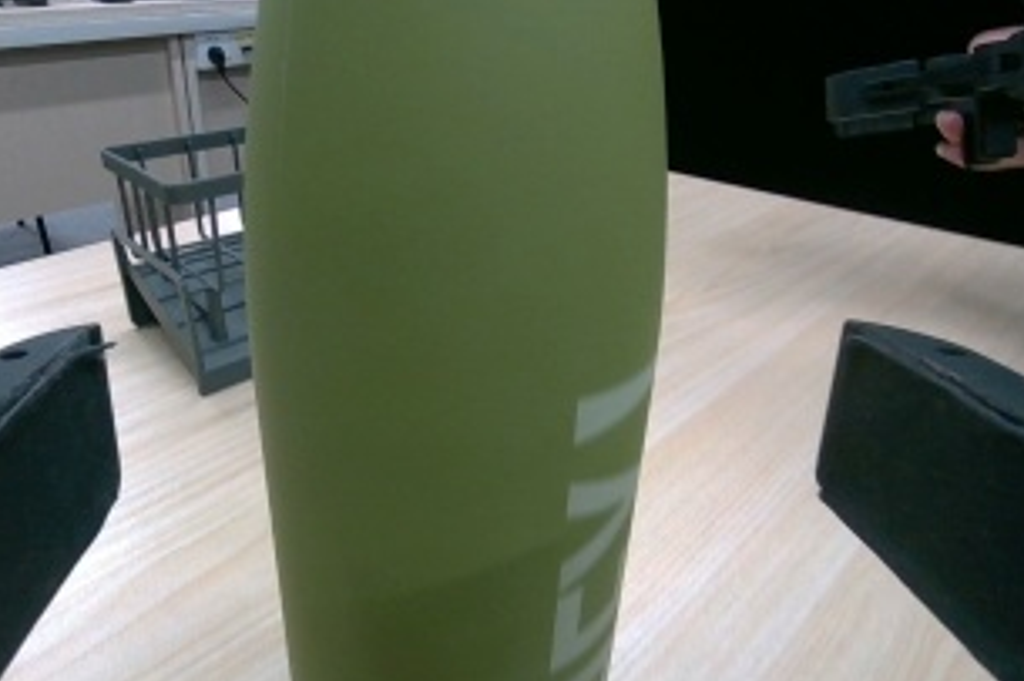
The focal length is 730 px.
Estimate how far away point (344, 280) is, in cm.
9.5
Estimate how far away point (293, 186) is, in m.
0.095
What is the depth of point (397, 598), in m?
0.114
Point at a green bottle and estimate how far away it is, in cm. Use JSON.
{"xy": [454, 132], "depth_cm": 8.6}
